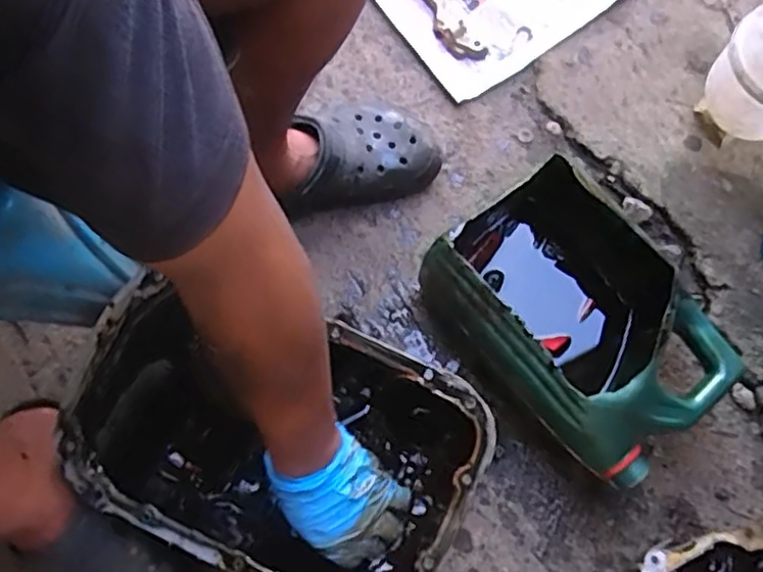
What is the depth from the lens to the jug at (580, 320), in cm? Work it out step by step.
Edge pixels: (476, 214), (688, 426)
True span across the line of sight ≈ 28.5 cm
Span in pixels = √((688 − 476)² + (426 − 214)²) = 300 px
Focal length ≈ 670 px
Depth = focal length × true span ÷ span in pixels = 670 × 28.5 ÷ 300 = 63.6 cm
